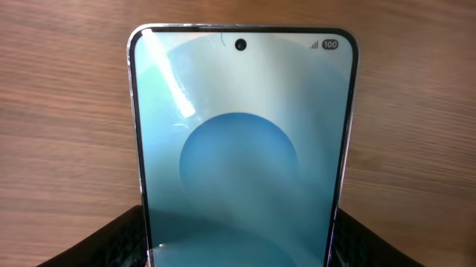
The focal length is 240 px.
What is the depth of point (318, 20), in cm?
13.6
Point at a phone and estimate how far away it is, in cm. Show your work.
Location: (242, 88)
Edge pixels: (137, 145), (346, 145)
Span in the image = 346 - 137 = 209 px
Real span: about 6.7 cm
Distance = focal length * real span / span in the image = 240 * 6.7 / 209 = 7.7 cm
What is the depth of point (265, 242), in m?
0.086
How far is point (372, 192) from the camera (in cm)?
19.6
